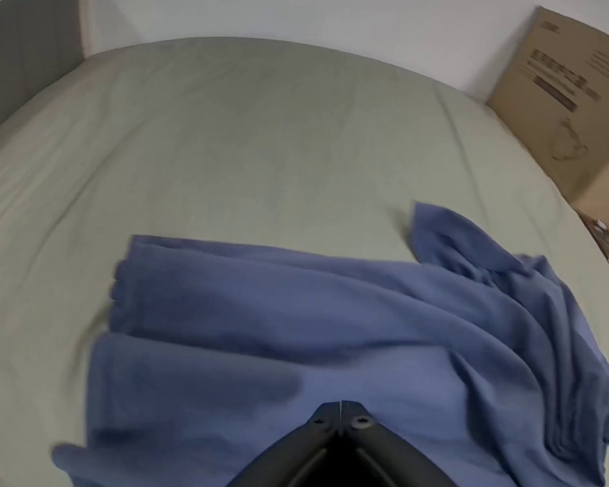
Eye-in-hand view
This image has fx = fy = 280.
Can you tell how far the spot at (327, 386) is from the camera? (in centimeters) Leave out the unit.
15.3
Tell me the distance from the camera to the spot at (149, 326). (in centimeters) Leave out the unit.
16.3
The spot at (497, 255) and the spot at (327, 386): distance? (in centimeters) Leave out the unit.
21.0
